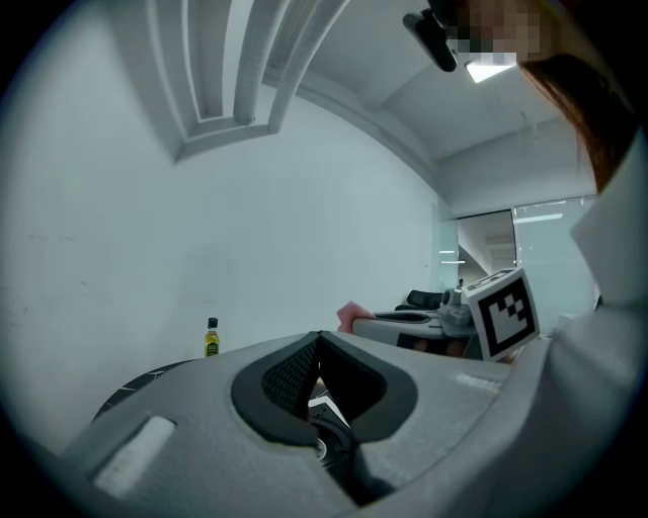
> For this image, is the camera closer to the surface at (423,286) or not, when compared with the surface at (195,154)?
No
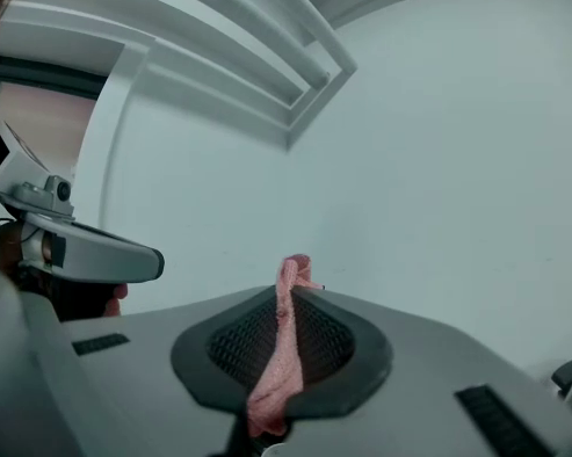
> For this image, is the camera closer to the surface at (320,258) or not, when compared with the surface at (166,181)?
No
